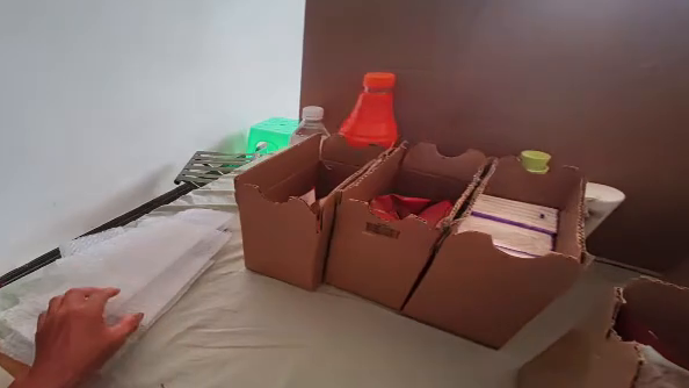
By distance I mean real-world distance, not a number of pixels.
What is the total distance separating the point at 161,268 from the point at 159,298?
0.054m

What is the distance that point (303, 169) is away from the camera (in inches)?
20.91

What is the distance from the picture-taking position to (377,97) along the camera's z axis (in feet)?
1.798

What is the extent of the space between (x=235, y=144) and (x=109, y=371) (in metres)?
1.468

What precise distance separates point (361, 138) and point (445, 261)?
271 millimetres

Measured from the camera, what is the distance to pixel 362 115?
1.823ft

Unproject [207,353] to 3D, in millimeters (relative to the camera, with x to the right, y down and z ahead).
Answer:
(-149, 233, 359)

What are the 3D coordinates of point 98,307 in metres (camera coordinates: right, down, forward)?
(-0.253, 0.153, 0.321)

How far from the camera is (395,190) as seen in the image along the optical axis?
1.987 feet

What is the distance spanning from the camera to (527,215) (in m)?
0.506

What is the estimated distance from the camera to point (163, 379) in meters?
0.322

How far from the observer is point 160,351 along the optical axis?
35.3cm

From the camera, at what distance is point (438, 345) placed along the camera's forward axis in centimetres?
42.6

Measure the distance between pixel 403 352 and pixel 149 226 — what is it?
452 mm

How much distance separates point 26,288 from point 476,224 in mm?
599

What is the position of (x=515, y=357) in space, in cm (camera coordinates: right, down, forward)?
(18.7, 24.1, 42.3)

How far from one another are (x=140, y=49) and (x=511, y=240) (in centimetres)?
191.5

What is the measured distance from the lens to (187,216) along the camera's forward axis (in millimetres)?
584
